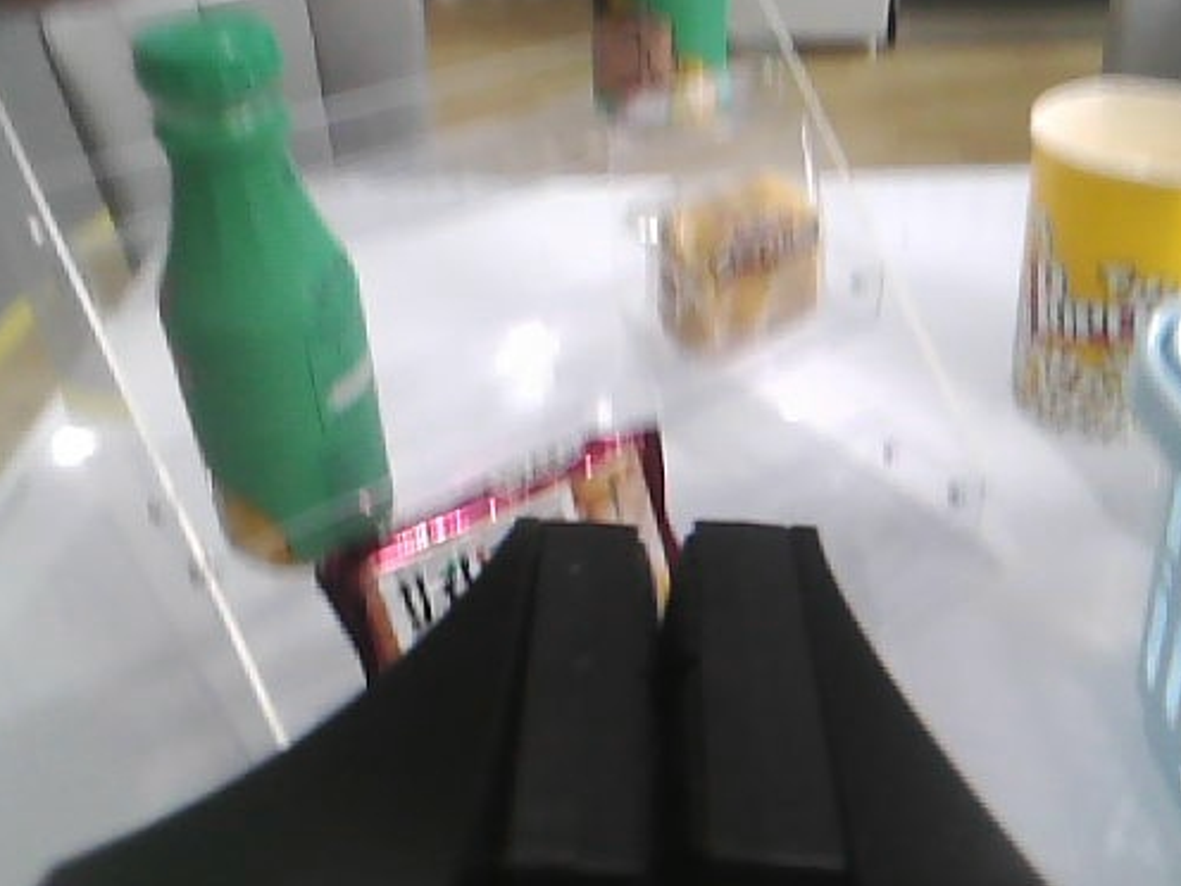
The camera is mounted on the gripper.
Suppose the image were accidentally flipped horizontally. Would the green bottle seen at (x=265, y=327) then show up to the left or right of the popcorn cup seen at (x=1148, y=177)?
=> right
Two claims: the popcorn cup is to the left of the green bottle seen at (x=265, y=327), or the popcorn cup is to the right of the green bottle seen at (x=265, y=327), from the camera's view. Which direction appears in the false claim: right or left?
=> left
